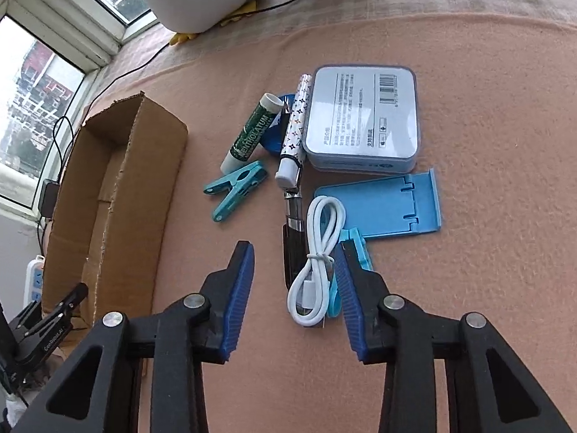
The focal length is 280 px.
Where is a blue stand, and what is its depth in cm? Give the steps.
Pixel: (382, 209)
Endpoints: (373, 179), (383, 237)
Apparent size = √((383 - 373)² + (237 - 179)²) = 59 px
Physical size ≈ 3.6 cm
Depth = focal length · physical size / apparent size = 280 · 3.6 / 59 = 17.1 cm
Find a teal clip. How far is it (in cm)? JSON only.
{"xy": [236, 189], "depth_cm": 20.1}
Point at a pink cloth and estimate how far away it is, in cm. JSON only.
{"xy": [518, 134], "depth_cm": 13.9}
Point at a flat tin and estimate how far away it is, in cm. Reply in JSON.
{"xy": [363, 118], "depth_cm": 15.9}
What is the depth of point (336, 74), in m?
0.175
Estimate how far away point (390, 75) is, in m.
0.165
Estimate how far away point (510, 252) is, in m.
0.121
